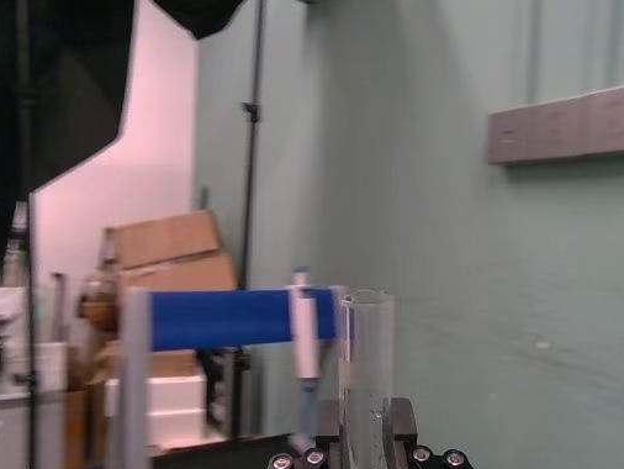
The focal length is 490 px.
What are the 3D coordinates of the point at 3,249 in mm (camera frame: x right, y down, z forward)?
(-684, 35, 1103)

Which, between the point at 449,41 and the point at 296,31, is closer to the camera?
the point at 449,41

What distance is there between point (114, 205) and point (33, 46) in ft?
5.056

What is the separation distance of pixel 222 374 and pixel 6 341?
695mm

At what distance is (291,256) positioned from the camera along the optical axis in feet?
5.105

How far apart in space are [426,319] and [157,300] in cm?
59.9

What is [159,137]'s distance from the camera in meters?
2.629

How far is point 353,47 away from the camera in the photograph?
4.198 ft

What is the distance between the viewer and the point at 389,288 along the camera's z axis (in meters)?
1.108

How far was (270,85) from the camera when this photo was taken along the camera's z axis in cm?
175.7

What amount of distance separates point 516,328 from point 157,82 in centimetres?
236.6

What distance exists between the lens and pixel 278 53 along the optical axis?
170.0cm

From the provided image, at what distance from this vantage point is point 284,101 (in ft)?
5.399

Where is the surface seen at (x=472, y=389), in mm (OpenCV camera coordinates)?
(298, 287, 878)

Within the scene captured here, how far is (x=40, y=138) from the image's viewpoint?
3.601 ft

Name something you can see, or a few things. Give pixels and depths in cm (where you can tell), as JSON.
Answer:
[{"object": "thin stand pole", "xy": [253, 162]}, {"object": "pinkish wall", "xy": [164, 125], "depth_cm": 263.6}, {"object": "black drape", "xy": [48, 51], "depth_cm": 111.3}]

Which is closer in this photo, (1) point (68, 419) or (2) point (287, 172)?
(2) point (287, 172)

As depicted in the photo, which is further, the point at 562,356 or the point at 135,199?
the point at 135,199
